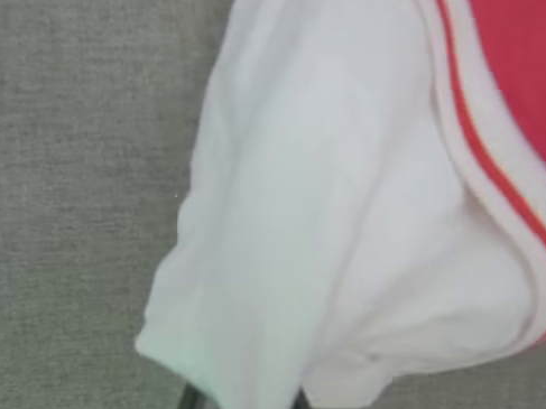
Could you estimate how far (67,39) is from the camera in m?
0.134

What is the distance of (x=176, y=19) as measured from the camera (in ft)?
0.455

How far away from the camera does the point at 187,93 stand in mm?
139

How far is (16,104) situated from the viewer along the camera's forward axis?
5.17 inches

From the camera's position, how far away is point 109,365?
0.135m

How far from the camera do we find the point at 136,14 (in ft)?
0.450

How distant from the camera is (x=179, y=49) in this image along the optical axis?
0.455 feet

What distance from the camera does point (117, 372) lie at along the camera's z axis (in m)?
0.135

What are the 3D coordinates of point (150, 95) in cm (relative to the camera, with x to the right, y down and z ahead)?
(-3.0, -2.6, 13.7)

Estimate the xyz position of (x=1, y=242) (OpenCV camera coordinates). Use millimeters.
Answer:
(-66, 9, 130)

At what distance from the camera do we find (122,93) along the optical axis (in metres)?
0.136

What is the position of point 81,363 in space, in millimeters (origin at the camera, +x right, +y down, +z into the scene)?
(-48, 40, 133)
